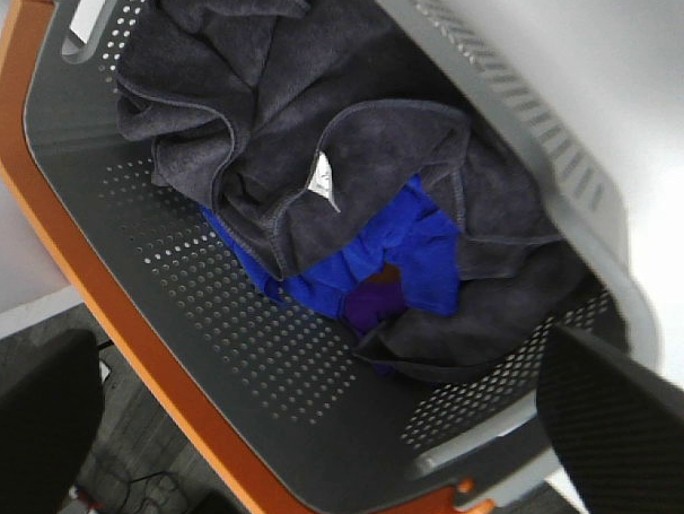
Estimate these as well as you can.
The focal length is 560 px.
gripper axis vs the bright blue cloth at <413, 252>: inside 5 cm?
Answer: No.
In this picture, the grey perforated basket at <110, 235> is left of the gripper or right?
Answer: Left.
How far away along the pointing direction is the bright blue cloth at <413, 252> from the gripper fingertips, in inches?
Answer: 10 in.
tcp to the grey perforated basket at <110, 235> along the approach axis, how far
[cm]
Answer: 28 cm.
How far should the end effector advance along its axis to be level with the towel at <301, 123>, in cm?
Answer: 29 cm.
